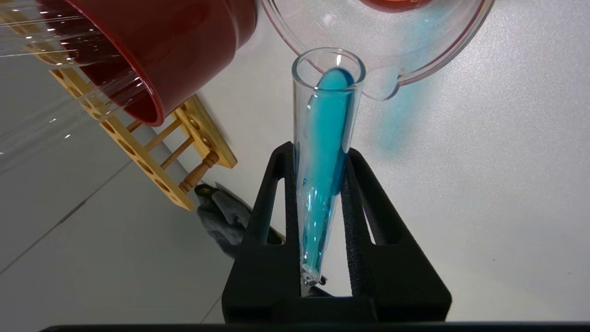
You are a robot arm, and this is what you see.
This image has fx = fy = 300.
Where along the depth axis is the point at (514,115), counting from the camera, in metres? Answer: ~0.142 m
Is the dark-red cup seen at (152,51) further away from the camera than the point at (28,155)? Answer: no
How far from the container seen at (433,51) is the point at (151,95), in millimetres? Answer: ~138 mm
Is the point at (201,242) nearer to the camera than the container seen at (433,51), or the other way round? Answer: the container seen at (433,51)
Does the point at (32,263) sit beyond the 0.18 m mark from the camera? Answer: yes
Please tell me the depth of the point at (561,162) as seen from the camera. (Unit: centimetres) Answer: ~14.5 cm
